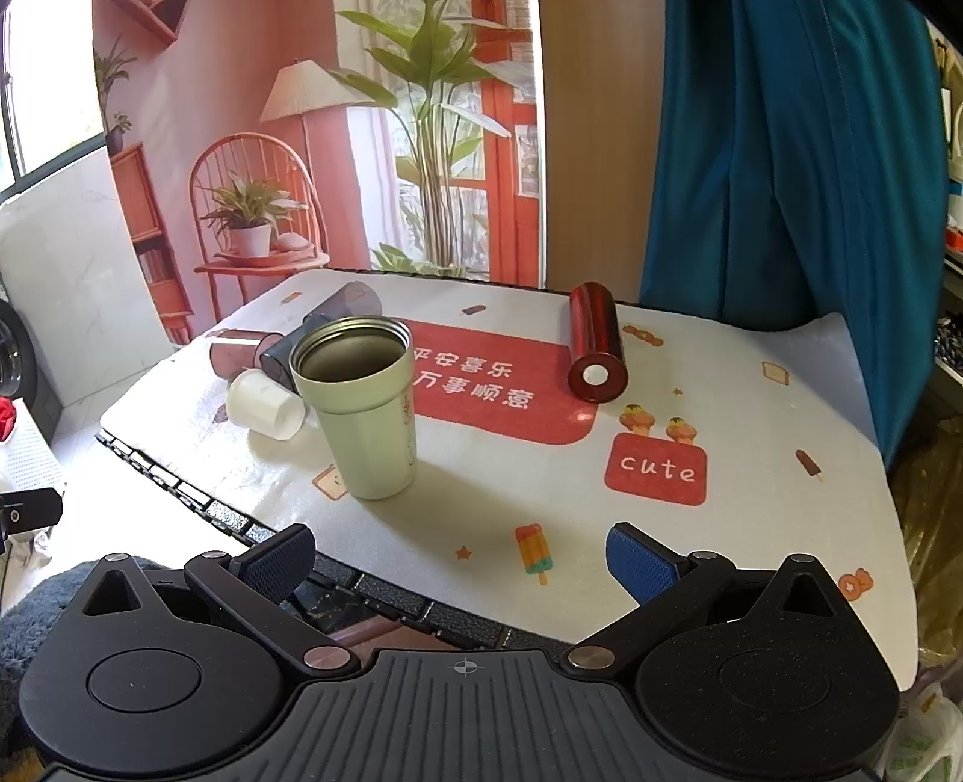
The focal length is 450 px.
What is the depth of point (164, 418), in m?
0.486
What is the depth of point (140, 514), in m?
0.381
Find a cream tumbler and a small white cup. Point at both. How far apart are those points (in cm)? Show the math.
Cream tumbler: pixel (349, 351), depth ≈ 34.4 cm
Small white cup: pixel (262, 405), depth ≈ 41.4 cm
Offset across the image ≈ 11.6 cm
Depth offset = 41.4 − 34.4 = 7.0 cm
Total distance = √(offset across the image² + depth offset²) = √(11.6² + 7.0²) = 13.5 cm
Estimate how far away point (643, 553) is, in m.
0.106
